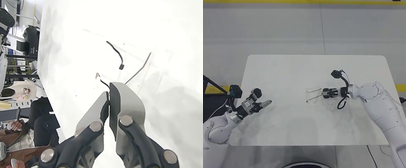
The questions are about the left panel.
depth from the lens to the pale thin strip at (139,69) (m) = 0.159
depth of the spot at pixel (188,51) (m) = 0.111
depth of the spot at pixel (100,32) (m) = 0.218
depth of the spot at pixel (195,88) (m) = 0.108
